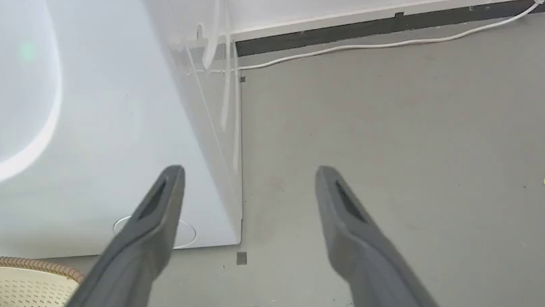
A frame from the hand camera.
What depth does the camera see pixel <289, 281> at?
49.2 centimeters.
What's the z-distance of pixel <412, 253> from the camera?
50.3 centimeters.
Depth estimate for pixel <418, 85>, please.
72.1 centimeters.
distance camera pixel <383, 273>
7.6 centimeters.
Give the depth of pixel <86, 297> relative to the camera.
6.2 centimeters.
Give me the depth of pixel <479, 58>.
75.1 centimeters.
